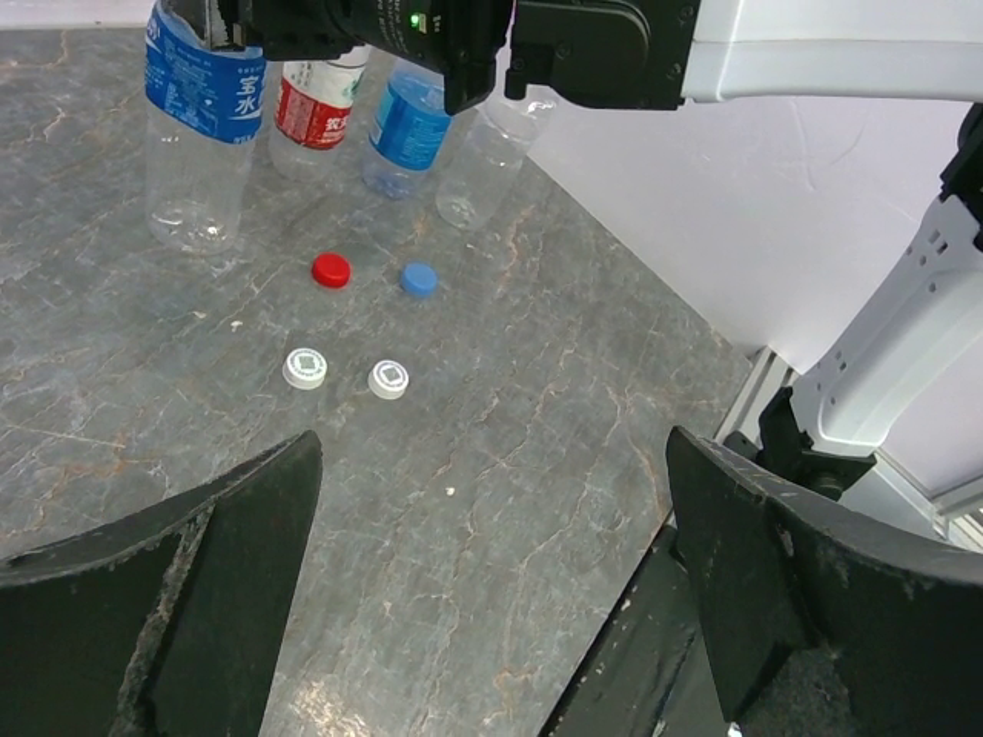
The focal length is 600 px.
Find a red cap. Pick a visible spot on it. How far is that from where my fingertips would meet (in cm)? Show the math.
Where the fingertips would meet: at (493, 445), depth ≈ 14.9 cm
Red cap: at (330, 272), depth ≈ 51.0 cm
Forward = object depth - fingertip depth = 51.0 - 14.9 = 36.1 cm
Right of the fingertips ≈ -14.2 cm
Down from the fingertips ≈ -10.2 cm
Distance = √(forward² + right² + down²) = √(36.1² + (-14.2)² + (-10.2)²) = 40.1 cm
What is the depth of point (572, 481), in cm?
51.3
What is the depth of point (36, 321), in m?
0.38
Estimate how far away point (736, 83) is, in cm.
25.9
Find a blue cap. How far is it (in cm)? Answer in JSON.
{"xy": [418, 280], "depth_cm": 55.6}
